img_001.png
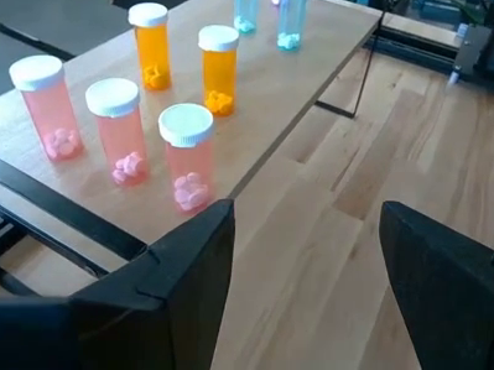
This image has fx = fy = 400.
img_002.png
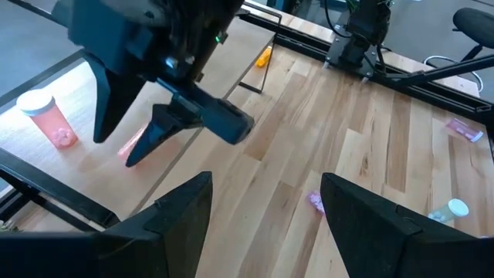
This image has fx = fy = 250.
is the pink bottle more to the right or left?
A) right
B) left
B)
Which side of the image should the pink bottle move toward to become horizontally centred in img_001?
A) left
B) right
B)
